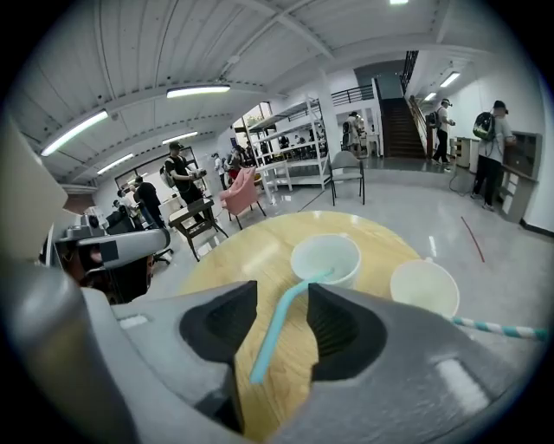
Judge whether pixel (240, 271) lies more than 400 mm away from the camera.
Answer:
nope
Judge whether pixel (376, 235) lies more than 670 mm away from the camera.
Answer:
nope
Judge whether pixel (223, 217) lies more than 2300 mm away from the camera.
Answer:
yep
Judge whether pixel (362, 288) lies more than 100 mm away from the camera.
Answer:
yep
Judge whether pixel (203, 232) lies more than 1000 mm away from the camera.
Answer:
yep
Judge whether pixel (375, 182) lies more than 4200 mm away from the camera.
Answer:
nope
